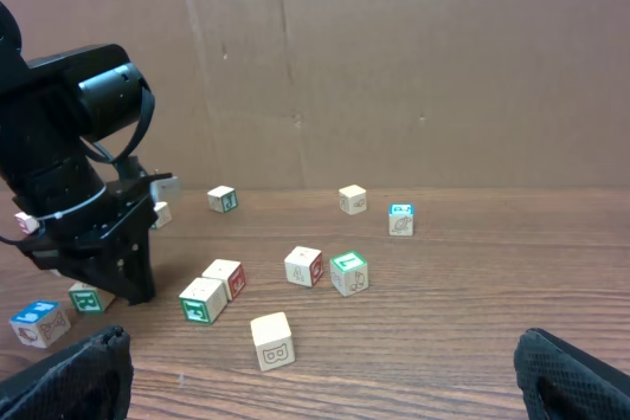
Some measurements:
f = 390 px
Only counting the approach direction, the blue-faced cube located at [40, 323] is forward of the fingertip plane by 0.20 m.
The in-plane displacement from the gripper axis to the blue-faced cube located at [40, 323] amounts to 0.27 m to the left and 0.17 m down.
